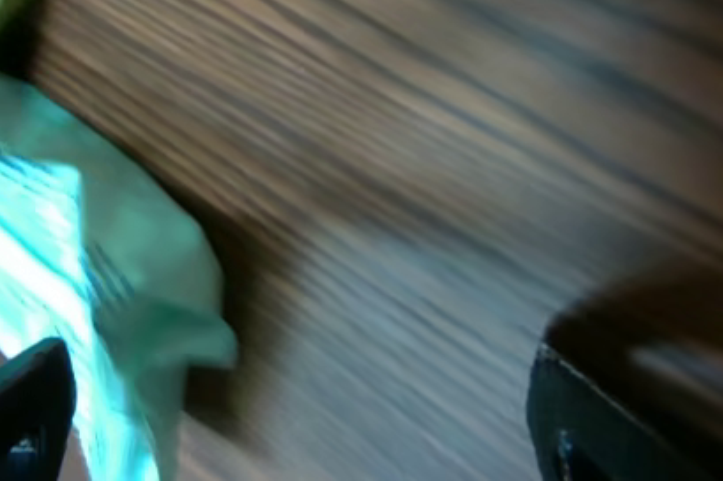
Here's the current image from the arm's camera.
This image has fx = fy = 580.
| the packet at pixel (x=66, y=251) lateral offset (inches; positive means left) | +1.8 |
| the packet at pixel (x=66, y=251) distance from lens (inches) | 4.4 |
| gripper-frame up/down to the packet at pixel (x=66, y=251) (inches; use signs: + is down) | -0.3 |
